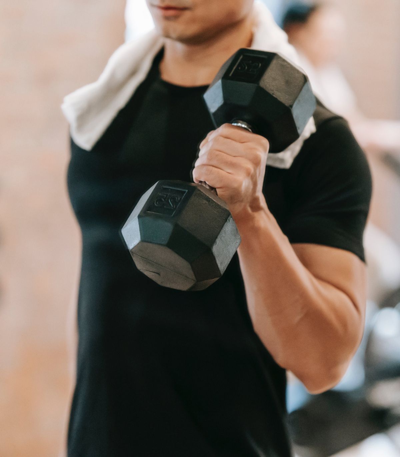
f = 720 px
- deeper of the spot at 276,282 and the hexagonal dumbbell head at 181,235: spot at 276,282
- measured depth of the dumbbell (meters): 0.834
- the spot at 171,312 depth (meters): 1.110
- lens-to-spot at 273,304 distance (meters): 1.016
